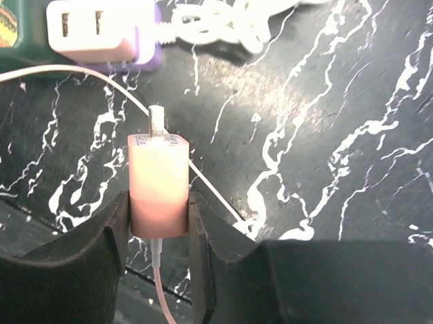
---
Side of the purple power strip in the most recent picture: left.
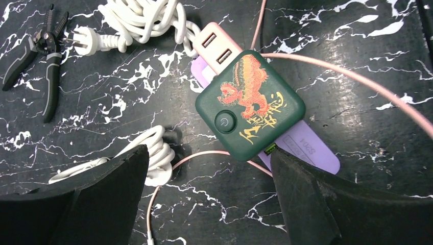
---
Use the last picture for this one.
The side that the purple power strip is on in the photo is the right.
